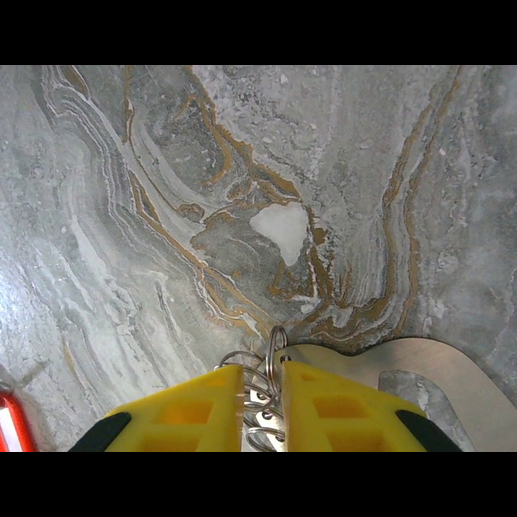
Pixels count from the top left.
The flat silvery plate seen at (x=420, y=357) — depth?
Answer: 10.7 centimeters
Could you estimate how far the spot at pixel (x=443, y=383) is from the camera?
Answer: 10.7 centimeters
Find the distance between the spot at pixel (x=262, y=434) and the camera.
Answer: 12.6 centimeters
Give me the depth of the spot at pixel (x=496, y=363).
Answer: 10.2 centimeters
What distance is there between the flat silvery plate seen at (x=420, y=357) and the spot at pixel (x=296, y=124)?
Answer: 8.8 centimeters
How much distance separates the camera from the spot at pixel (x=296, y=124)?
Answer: 10.1 centimeters
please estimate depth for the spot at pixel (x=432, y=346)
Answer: 10.5 centimeters
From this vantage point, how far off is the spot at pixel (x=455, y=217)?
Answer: 9.6 centimeters
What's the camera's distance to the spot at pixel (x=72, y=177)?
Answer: 12.1 centimeters
